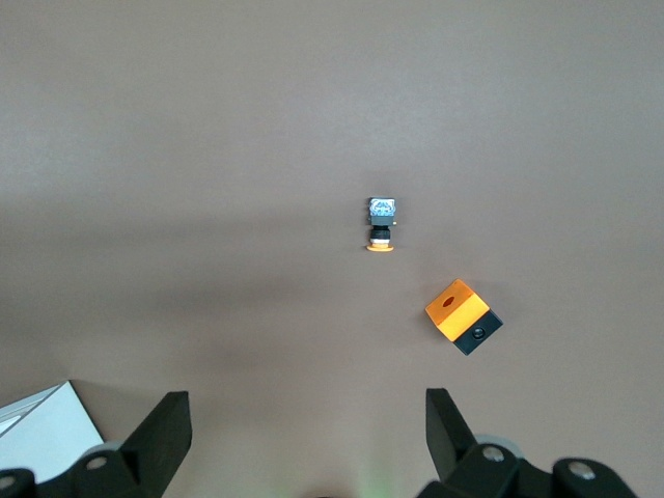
Let me know the depth of point <493, 23>. Give it in cm. A rough figure will do.
55 cm
Tell me how far into the scene the orange cube at pixel <461, 315> sits, measured from the camera. Give it in cm. A rough figure will do.
56 cm
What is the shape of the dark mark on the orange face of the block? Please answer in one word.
Oval
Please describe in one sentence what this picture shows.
The picture shows a small figure-like object in blue, black and orange and an orange and black block on a grey surface, with black gripper fingers and part of a white object at the lower edge.
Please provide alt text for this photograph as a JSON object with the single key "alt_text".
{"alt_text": "Two small objects on a plain grey surface, with black gripper fingers at the bottom edge and part of a white object in the lower left corner."}
